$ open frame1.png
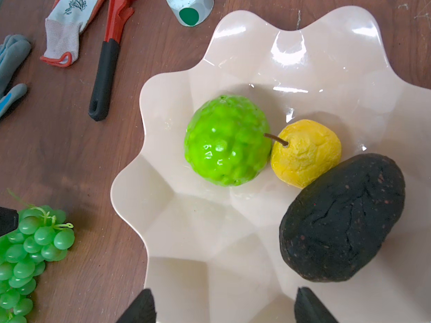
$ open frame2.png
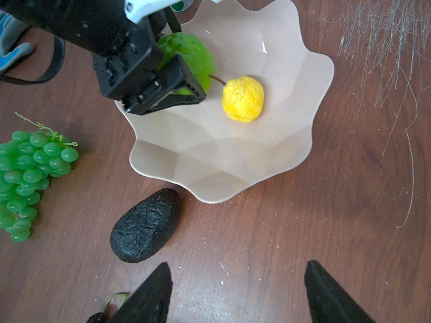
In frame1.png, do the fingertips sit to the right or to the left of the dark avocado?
left
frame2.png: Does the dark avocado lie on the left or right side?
left
